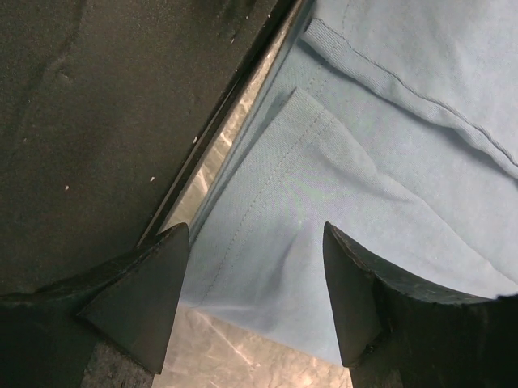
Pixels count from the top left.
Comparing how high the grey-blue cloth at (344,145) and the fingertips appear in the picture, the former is higher.
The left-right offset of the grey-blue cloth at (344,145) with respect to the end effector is 4.7 centimetres to the right.
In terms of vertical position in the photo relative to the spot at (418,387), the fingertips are further up.
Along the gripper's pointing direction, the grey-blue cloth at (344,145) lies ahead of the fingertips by 4.8 centimetres.
